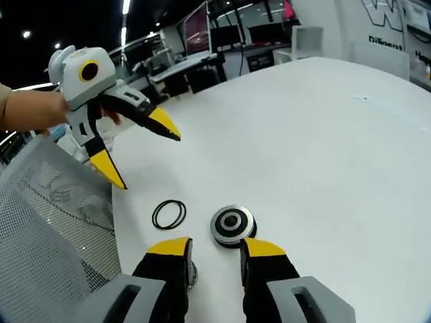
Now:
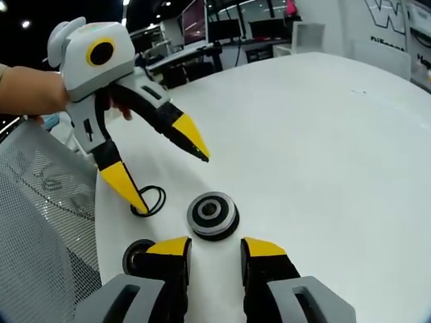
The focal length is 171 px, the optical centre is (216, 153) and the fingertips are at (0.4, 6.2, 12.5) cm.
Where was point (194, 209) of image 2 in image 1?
[217, 221]
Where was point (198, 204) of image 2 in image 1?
[220, 217]
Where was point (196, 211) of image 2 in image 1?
[218, 223]
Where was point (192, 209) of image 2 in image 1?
[214, 220]
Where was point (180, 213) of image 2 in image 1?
[203, 224]
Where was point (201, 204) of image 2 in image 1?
[223, 216]
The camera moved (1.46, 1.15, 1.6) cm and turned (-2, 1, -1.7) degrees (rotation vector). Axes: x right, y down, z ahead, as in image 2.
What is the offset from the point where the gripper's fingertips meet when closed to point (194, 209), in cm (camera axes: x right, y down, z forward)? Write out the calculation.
Same point in image 1: (217, 221)
Lens distortion: small
Without the rotation = (217, 221) rotated by (2, -1, 1.7) degrees = (212, 214)
Shift in x = 212 - 194 = 18 px
Pixels from centre = 212 - 216 = -4 px
Depth = (focal length * move right - pixels from centre * move ahead) / shift = (171 * 1.46 - (-4) * 1.6) / 18 = (249.66 - (-6.4)) / 18 = 256.06 / 18 = 14.2 cm
Right of the camera: about -1.9 cm
Down from the camera: about 4.9 cm
From the fingertips = (right, down, depth) - fingertips = (-1.9, 4.9, 14.2) - (0.4, 6.2, 12.5) = (-2.3, -1.3, 1.7) cm
Would closing now pinch that exact spot? no
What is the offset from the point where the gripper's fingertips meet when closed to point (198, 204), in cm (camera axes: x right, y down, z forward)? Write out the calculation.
Same point in image 1: (220, 217)
Lens distortion: small
Without the rotation = (220, 217) rotated by (2, -1, 1.7) degrees = (215, 210)
Shift in x = 215 - 198 = 17 px
Pixels from centre = 215 - 216 = -1 px
Depth = (focal length * move right - pixels from centre * move ahead) / shift = (171 * 1.46 - (-1) * 1.6) / 17 = (249.66 - (-1.6)) / 17 = 251.26 / 17 = 14.8 cm
Right of the camera: about -1.6 cm
Down from the camera: about 4.6 cm
From the fingertips = (right, down, depth) - fingertips = (-1.6, 4.6, 14.8) - (0.4, 6.2, 12.5) = (-2.0, -1.6, 2.3) cm
Would closing now pinch that exact spot? no
